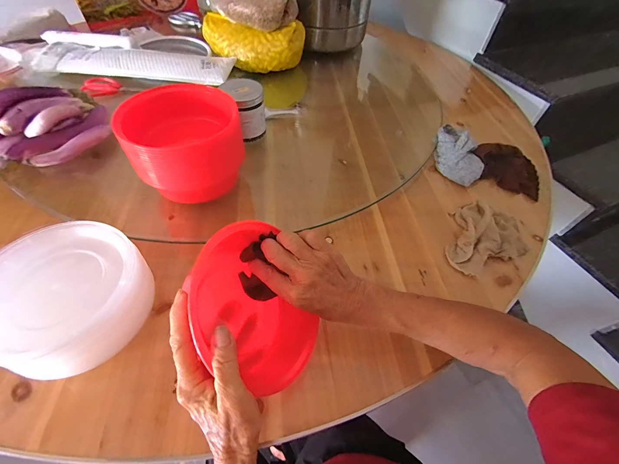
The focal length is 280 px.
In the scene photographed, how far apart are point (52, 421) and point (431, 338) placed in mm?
431

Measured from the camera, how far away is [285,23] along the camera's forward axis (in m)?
0.69

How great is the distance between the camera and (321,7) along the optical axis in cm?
81.1

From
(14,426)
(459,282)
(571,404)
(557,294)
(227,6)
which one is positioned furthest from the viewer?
(557,294)

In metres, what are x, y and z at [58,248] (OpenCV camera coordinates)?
(-0.318, 0.021, 0.360)

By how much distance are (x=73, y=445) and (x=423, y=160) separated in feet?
2.30

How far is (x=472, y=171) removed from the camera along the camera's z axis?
55.2 centimetres

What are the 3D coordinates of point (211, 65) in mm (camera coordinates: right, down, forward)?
(-237, -401, 685)

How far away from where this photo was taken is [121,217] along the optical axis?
1.557ft

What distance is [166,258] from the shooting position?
17.52 inches

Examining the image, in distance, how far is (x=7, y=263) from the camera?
345 millimetres

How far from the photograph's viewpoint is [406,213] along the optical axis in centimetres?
52.3

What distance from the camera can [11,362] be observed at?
0.956 ft

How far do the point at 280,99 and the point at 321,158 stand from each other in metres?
0.33

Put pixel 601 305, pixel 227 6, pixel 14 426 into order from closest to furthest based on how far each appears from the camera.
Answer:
pixel 14 426 → pixel 227 6 → pixel 601 305

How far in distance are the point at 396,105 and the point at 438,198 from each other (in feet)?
1.06

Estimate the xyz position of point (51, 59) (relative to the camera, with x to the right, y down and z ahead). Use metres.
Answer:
(-0.638, -0.426, 0.702)

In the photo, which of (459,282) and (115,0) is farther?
(115,0)

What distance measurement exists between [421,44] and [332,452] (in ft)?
3.90

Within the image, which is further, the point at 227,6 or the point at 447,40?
the point at 447,40

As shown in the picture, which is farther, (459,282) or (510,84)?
(510,84)

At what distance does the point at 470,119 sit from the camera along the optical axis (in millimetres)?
725
